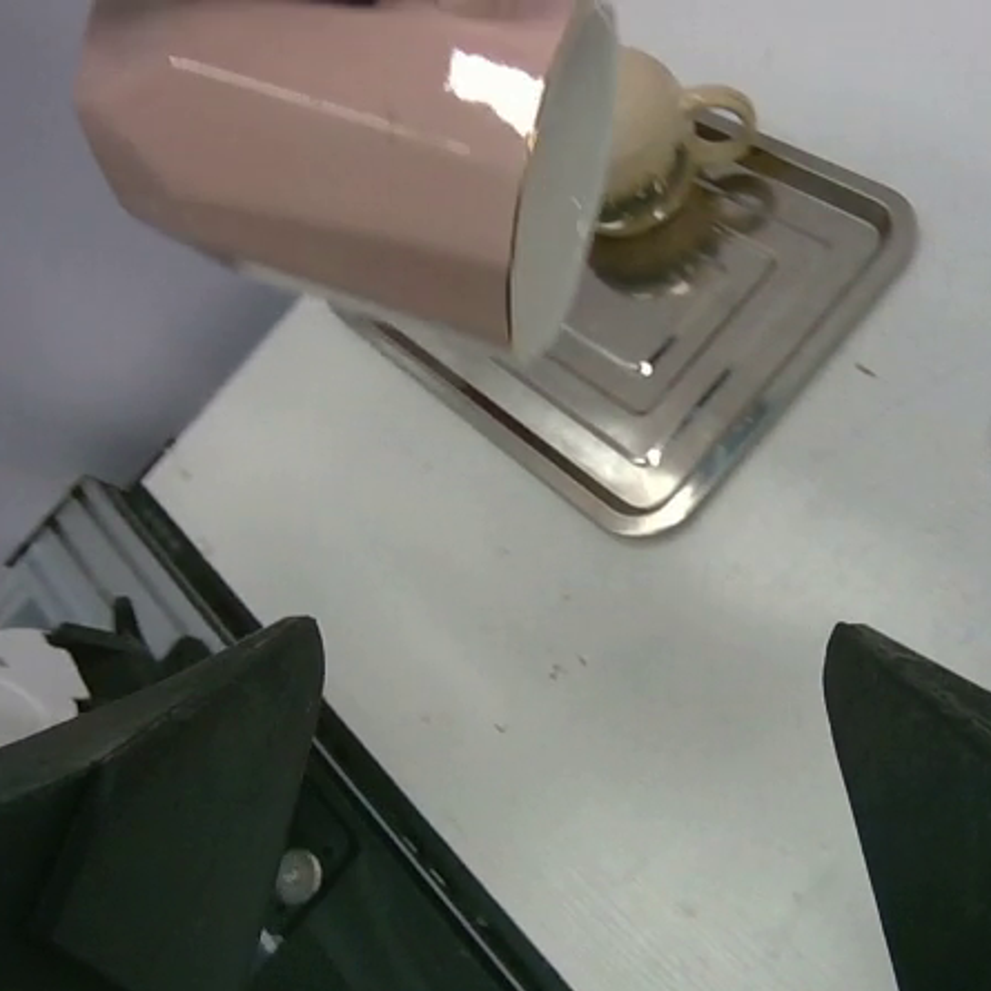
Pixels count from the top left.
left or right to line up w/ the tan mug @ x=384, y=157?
Left

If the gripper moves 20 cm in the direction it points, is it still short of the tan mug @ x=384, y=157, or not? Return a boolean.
False

